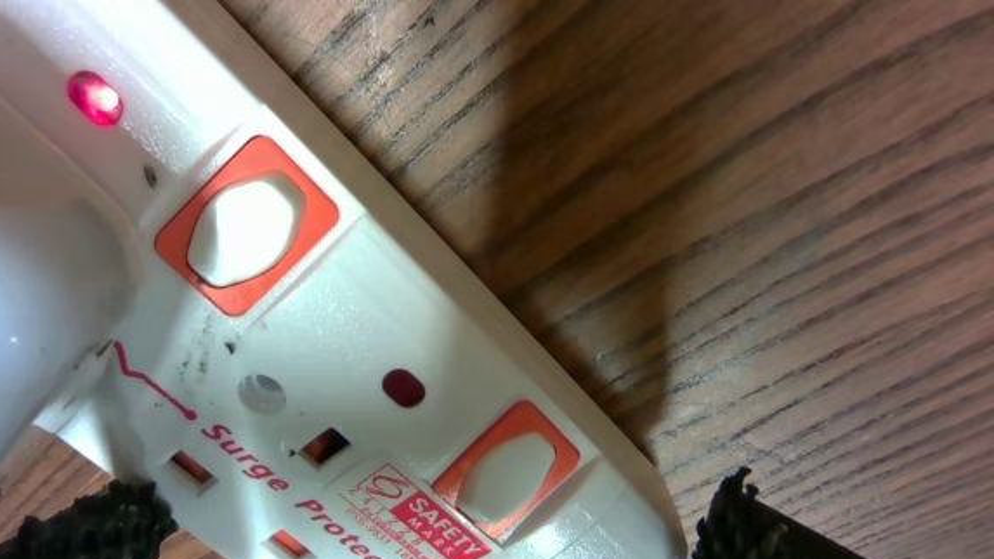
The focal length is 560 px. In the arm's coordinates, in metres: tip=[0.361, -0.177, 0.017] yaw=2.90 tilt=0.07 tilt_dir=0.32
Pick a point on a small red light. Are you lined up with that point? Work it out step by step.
Small red light: at (94, 94)
Where the gripper would land: (432, 517)
Error right in the picture ≈ -0.041 m
Error up in the picture ≈ 0.067 m
Picture right, in the arm's axes = (cos(yaw), sin(yaw)) = (cos(2.90), sin(2.90)) = (-0.971, 0.239)
Picture up, in the arm's axes = (-sin(yaw), cos(yaw)) = (-0.239, -0.971)
Move = error right × picture right + error up × picture up = -0.041 × (-0.971, 0.239) + 0.067 × (-0.239, -0.971) = (0.024, -0.075) m
Goal = tip + move = (0.361, -0.177) + (0.024, -0.075) = (0.385, -0.252) m
Length of the move = √(0.024² + (-0.075)²) = 0.079 m
Lined up (within 0.02 m)? 0.079 ≥ 0.02, so no
